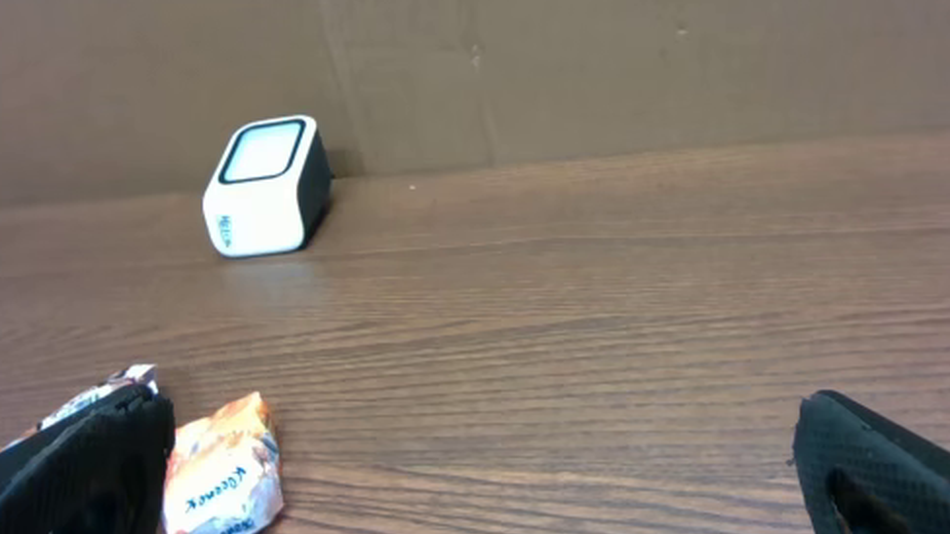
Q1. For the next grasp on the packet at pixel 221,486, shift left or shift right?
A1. left

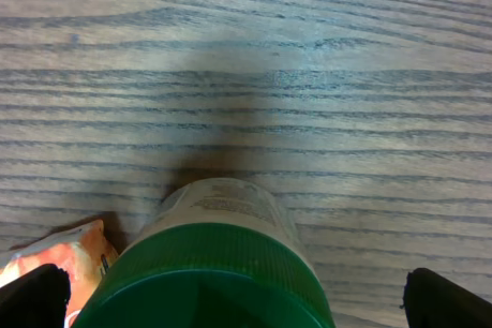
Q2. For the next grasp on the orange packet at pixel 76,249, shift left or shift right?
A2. left

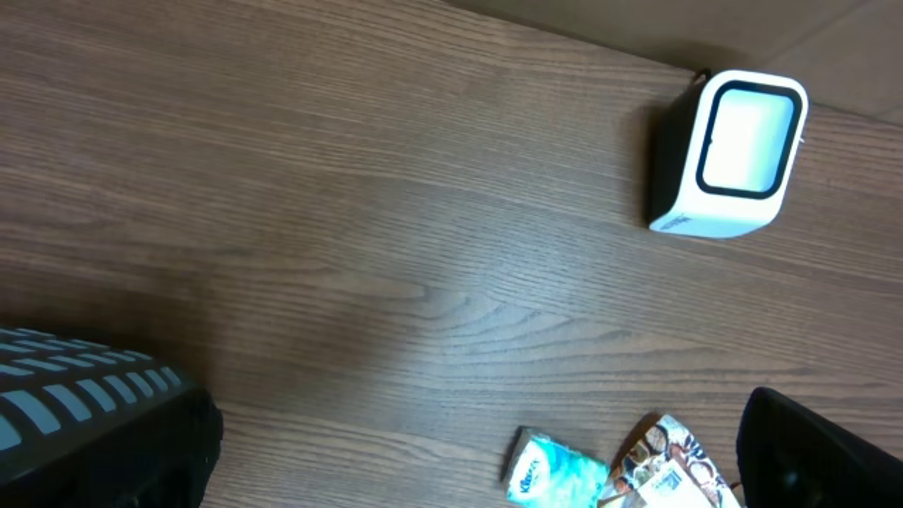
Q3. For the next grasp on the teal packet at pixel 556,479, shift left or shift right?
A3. right

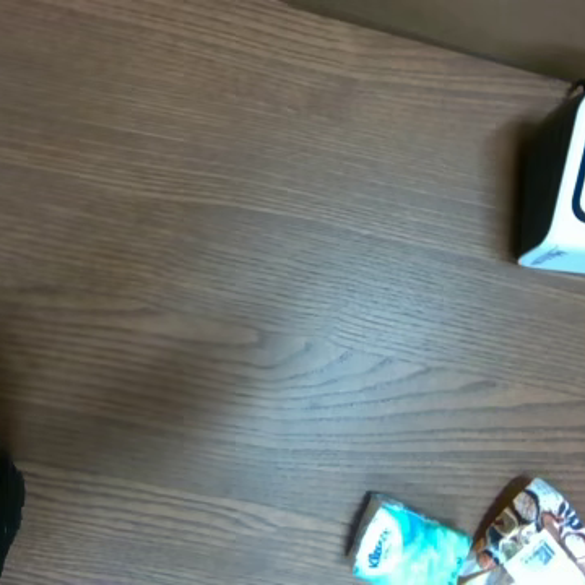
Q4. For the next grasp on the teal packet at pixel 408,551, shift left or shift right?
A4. right

